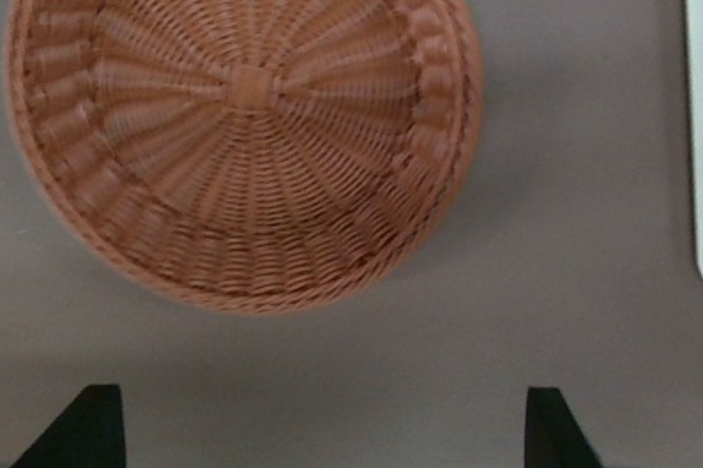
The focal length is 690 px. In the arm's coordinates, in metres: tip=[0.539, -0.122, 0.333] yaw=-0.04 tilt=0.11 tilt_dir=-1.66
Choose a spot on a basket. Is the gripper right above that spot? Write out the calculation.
Basket: at (244, 71)
Where the gripper would land: (362, 129)
Gap right in the picture ≈ -0.079 m
Gap up in the picture ≈ 0.040 m
Picture right, in the arm's axes = (cos(yaw), sin(yaw)) = (cos(-0.04), sin(-0.04)) = (0.999, -0.040)
Picture up, in the arm's axes = (-sin(yaw), cos(yaw)) = (0.040, 0.999)
Move = gap right × picture right + gap up × picture up = -0.079 × (0.999, -0.040) + 0.040 × (0.040, 0.999) = (-0.077, 0.043) m
Target = tip + move = (0.539, -0.122) + (-0.077, 0.043) = (0.462, -0.079) m
Length of the move = √((-0.077)² + 0.043²) = 0.088 m
Lined up (within 0.02 m)? 0.088 ≥ 0.02, so no
